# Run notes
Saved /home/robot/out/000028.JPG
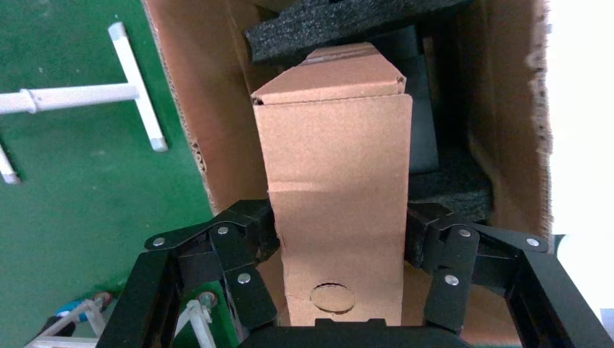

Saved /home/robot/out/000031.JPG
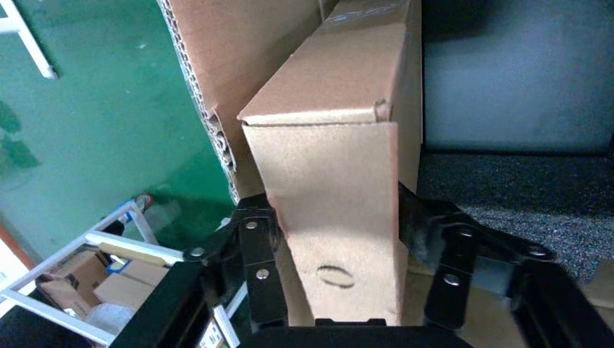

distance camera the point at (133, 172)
1214 millimeters
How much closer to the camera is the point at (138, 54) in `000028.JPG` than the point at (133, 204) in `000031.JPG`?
388 millimeters
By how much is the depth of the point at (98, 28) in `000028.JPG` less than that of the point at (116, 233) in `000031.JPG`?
395 millimeters
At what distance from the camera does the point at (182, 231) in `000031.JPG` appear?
1337 millimeters
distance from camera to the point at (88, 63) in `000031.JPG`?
959 millimeters
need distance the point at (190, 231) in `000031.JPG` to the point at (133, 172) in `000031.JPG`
324 millimeters
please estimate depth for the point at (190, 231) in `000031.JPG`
1310 millimeters
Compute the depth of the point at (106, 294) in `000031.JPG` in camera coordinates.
1051 millimeters
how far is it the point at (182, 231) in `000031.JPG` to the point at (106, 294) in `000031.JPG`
359 millimeters
